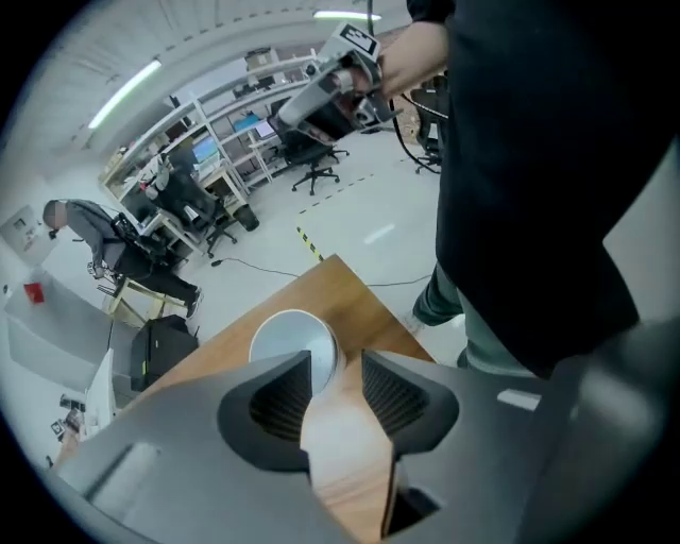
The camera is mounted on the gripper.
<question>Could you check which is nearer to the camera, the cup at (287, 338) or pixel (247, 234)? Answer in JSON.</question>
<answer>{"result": "cup at (287, 338)"}</answer>
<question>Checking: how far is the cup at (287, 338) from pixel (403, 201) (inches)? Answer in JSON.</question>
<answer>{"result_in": 66.1}</answer>
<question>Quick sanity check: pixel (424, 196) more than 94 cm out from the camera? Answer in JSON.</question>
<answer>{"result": true}</answer>
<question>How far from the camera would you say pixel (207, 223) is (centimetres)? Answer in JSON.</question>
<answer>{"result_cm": 144.9}</answer>
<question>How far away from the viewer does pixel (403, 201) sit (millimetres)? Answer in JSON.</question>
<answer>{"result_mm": 1479}</answer>
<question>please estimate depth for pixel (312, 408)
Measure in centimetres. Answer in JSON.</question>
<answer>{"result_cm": 16.4}</answer>
